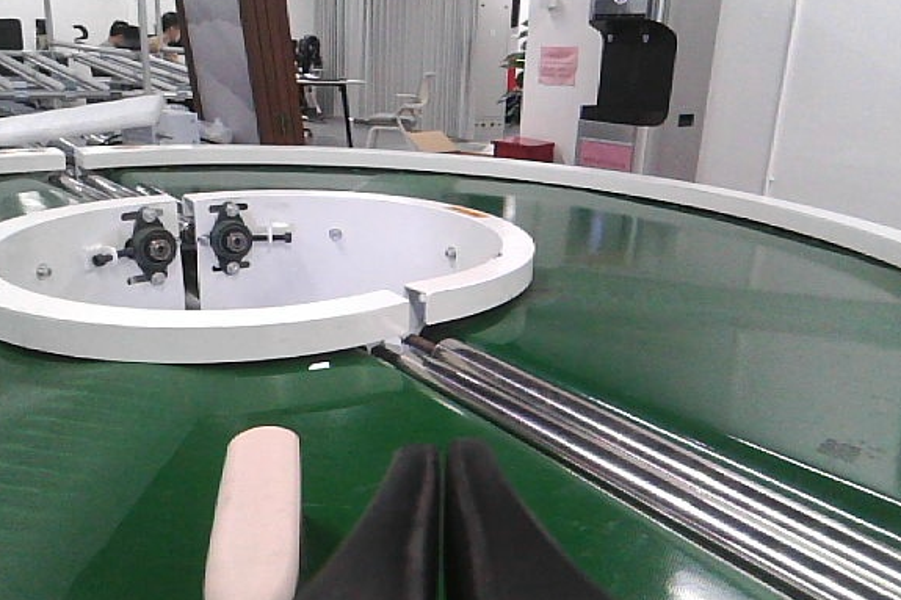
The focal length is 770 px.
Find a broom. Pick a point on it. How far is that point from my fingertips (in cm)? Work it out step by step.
Where the fingertips would meet: pixel (438, 497), depth ≈ 12.0 cm
Broom: pixel (256, 536), depth ≈ 32.7 cm
Forward = object depth − fingertip depth = 32.7 − 12.0 = 20.7 cm
Right of the fingertips ≈ -7.7 cm
Down from the fingertips ≈ 6.8 cm
Straight-line distance = √(forward² + right² + down²) = √(20.7² + (-7.7)² + 6.8²) = 23.1 cm
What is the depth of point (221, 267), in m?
1.14
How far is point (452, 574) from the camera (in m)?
0.10
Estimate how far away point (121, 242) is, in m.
1.03
